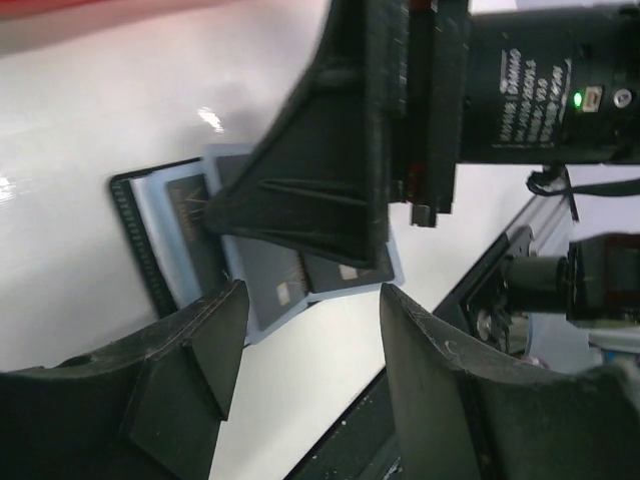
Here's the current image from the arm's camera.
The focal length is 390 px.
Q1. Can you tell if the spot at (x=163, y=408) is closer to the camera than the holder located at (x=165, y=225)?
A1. yes

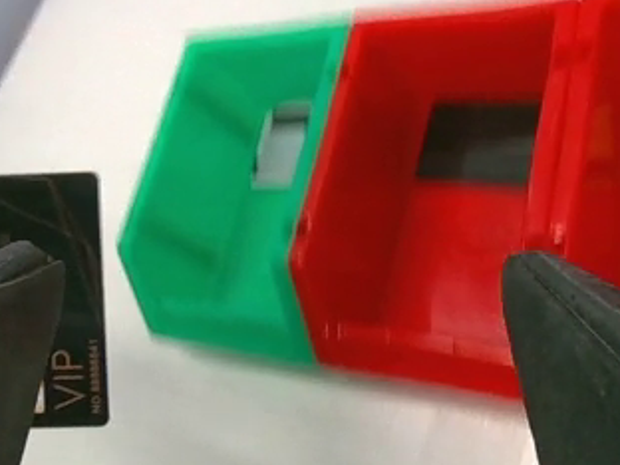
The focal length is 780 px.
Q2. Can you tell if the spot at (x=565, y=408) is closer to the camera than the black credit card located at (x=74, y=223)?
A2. yes

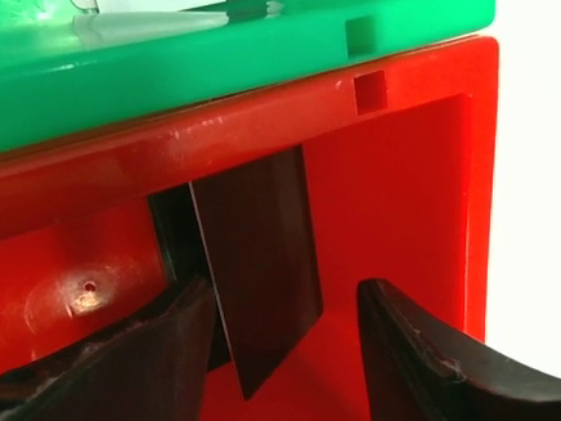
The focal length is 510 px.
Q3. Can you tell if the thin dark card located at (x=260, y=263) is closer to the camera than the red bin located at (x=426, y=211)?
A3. no

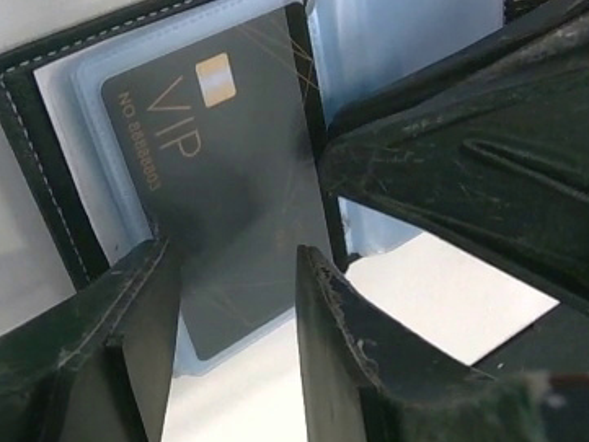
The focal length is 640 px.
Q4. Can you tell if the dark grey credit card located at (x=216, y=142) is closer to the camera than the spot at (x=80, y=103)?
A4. no

